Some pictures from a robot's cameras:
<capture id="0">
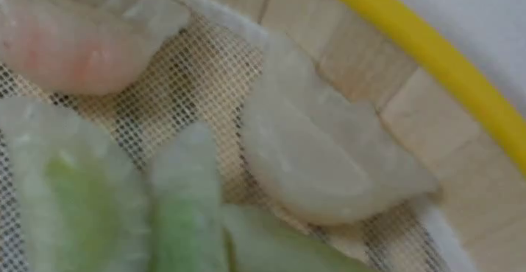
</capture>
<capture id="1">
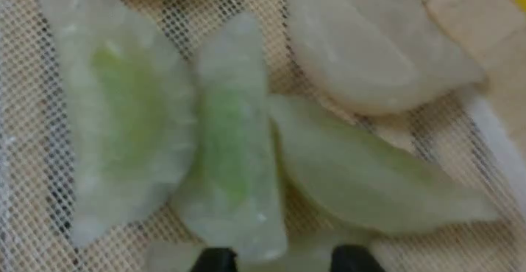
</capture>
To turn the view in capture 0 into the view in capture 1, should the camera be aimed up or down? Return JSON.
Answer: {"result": "down"}
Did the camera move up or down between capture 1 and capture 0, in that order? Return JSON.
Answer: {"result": "up"}
